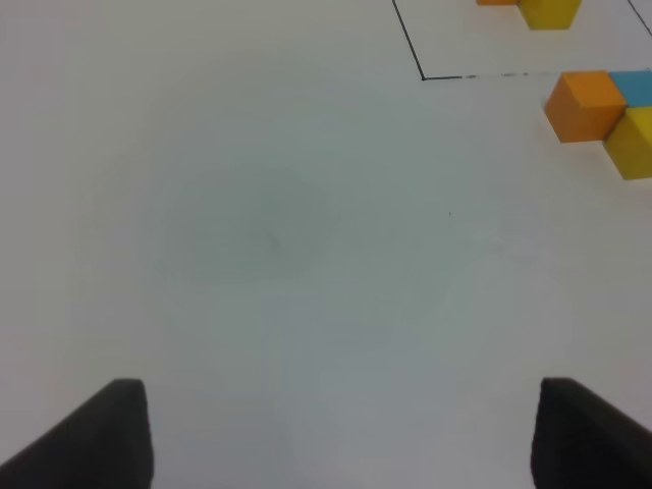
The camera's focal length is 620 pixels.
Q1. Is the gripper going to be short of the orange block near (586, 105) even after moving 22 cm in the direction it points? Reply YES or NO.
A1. YES

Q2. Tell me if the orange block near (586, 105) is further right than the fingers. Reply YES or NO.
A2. YES

